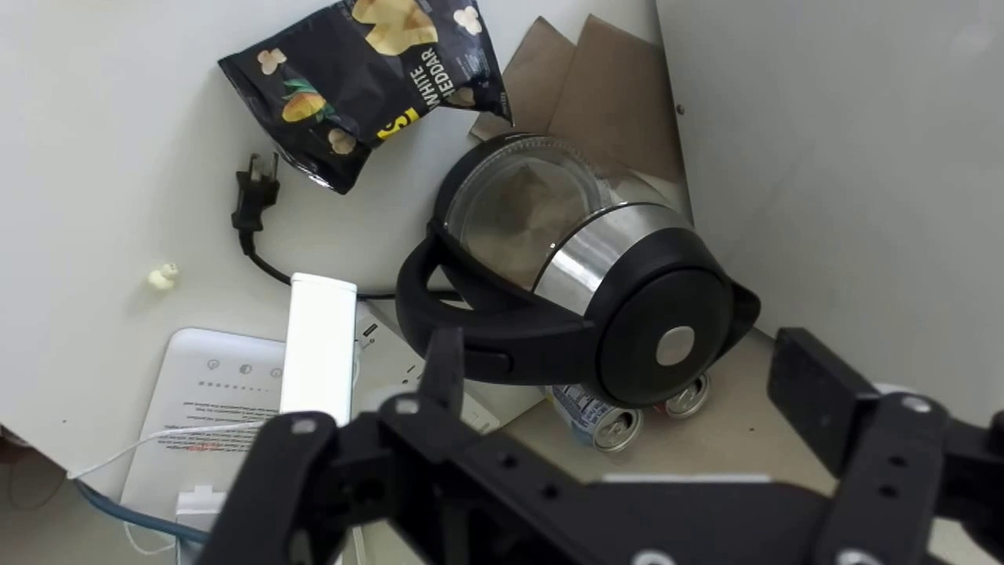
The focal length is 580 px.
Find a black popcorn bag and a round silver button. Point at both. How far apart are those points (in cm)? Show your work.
Black popcorn bag: pixel (376, 87), depth ≈ 36.2 cm
Round silver button: pixel (675, 346), depth ≈ 33.4 cm
Difference in the image plane ≈ 24.0 cm
Depth difference = 36.2 - 33.4 = 2.8 cm
Distance = √(difference in the image plane² + depth difference²) = √(24.0² + 2.8²) = 24.2 cm
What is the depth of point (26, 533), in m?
0.737
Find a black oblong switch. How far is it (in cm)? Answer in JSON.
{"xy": [489, 362], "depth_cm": 31.5}
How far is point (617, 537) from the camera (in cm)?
7.3
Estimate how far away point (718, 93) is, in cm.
45.6
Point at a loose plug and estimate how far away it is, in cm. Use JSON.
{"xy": [255, 192], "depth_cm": 39.6}
